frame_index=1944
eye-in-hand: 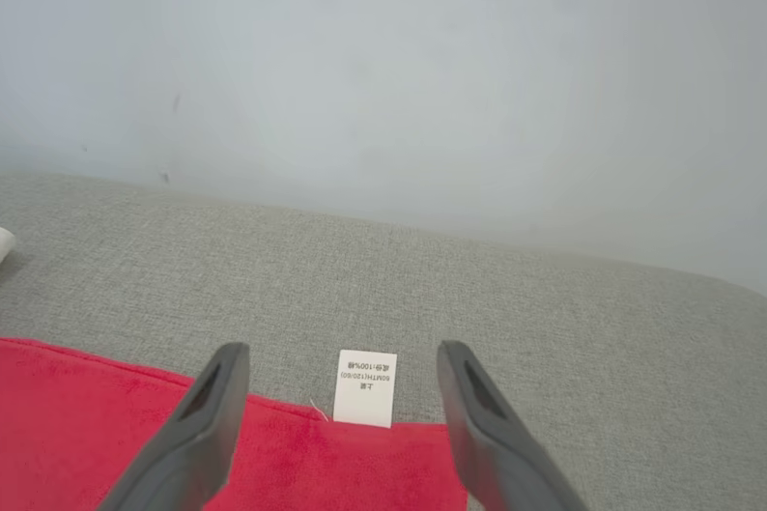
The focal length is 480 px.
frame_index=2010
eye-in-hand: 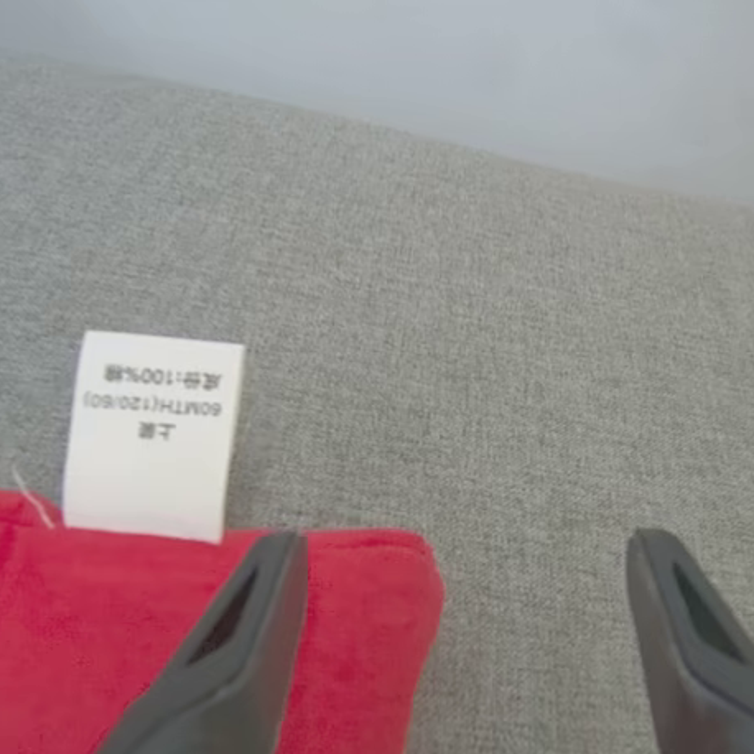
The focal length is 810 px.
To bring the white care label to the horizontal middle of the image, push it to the right.
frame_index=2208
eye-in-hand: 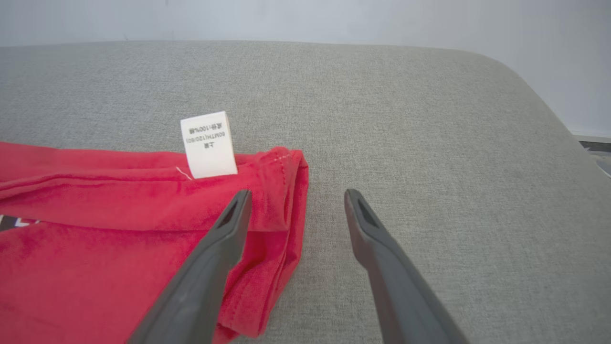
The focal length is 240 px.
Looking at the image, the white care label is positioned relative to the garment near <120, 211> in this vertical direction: up.
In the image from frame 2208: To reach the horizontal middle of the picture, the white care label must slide right.
